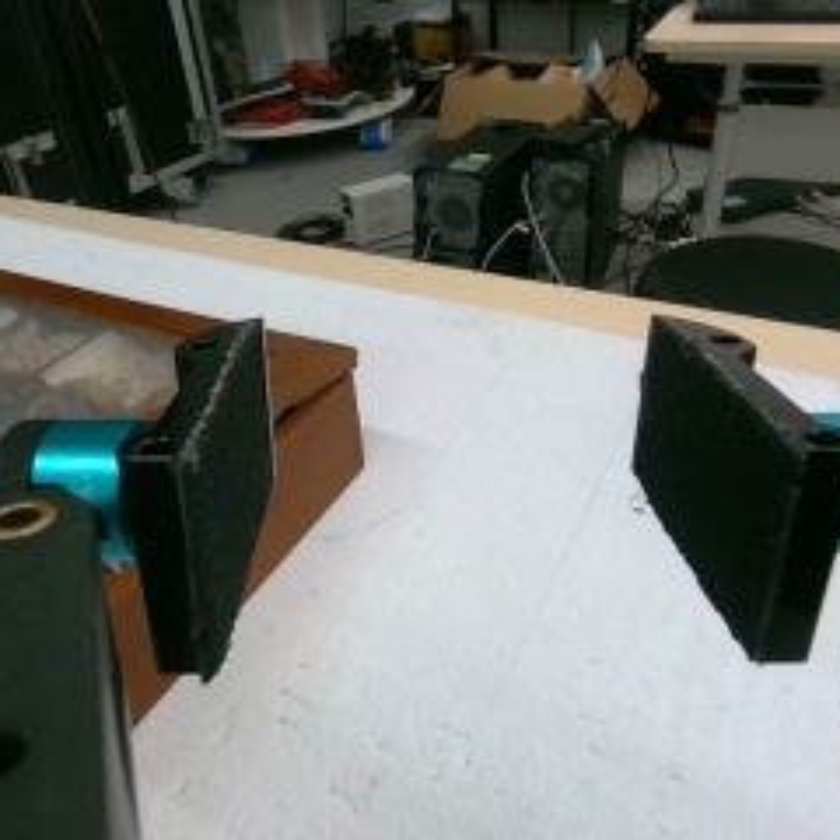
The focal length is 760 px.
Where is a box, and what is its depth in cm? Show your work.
Pixel: (526, 89)
Edges: (443, 99), (646, 87)
Apparent span = √((646 − 443)² + (99 − 87)²) = 203 px
Actual span ≈ 66.1 cm
Distance from the camera = focal length × actual span / apparent span = 760 × 66.1 / 203 = 247.5 cm
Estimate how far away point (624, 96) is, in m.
2.43
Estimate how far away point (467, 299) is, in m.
0.49
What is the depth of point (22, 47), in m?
1.45
